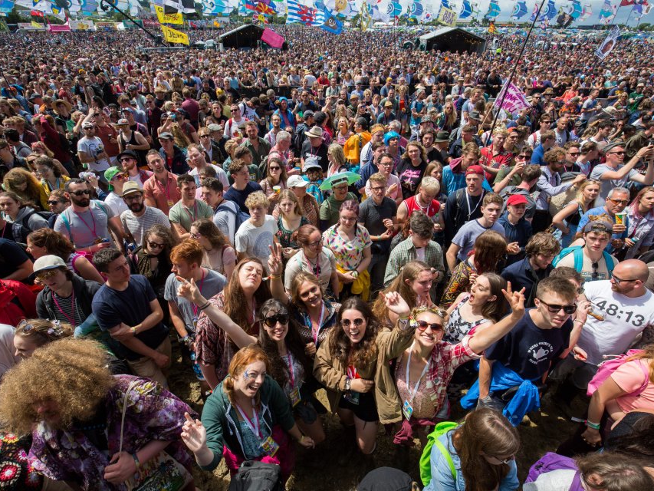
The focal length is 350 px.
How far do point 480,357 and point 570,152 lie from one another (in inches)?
190

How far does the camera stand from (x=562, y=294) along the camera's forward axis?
247 cm

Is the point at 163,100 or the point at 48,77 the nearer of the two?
the point at 163,100

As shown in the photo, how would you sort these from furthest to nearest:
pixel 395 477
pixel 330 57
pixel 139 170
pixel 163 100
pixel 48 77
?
pixel 330 57
pixel 48 77
pixel 163 100
pixel 139 170
pixel 395 477

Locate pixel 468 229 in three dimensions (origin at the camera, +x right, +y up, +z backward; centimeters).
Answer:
(165, 19, -400)

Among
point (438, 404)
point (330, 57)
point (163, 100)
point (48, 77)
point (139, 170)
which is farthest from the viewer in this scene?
point (330, 57)

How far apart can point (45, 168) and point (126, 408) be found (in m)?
4.68

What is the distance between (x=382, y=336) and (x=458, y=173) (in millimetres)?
3961

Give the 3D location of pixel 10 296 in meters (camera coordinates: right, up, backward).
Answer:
(-2.77, -0.45, -3.04)

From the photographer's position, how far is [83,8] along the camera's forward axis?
49.2m

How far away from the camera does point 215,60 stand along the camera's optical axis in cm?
2130

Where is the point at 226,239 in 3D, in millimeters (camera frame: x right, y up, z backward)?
(-1160, 67, -3997)

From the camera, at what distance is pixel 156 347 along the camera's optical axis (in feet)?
11.0

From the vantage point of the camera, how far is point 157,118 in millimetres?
9659

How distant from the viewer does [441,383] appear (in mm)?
2710

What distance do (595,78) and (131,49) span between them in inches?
1378

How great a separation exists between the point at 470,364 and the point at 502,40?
5187cm

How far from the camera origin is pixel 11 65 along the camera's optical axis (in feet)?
63.0

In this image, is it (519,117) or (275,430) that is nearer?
(275,430)

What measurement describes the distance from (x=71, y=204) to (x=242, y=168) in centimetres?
212

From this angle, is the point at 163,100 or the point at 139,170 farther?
the point at 163,100

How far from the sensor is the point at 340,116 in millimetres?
8966

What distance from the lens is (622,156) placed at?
521cm
